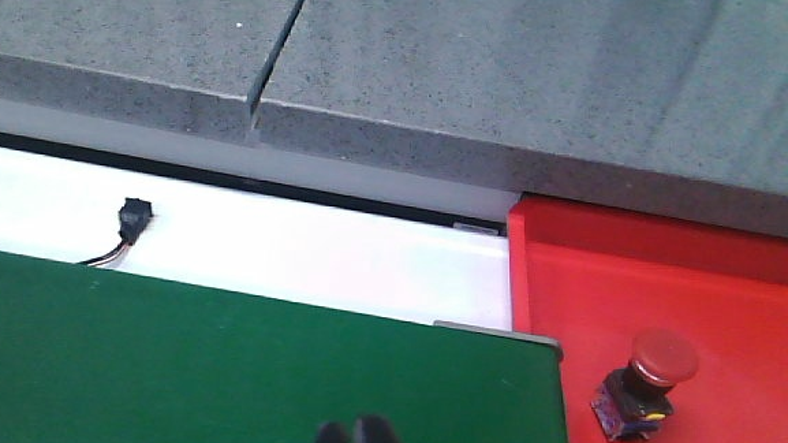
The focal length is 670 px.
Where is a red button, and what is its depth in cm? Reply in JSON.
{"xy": [665, 358], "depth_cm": 39.6}
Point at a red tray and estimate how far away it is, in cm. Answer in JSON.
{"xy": [601, 274], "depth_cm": 55.5}
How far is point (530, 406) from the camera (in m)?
0.37
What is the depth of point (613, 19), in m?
0.67
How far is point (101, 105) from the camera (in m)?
0.52
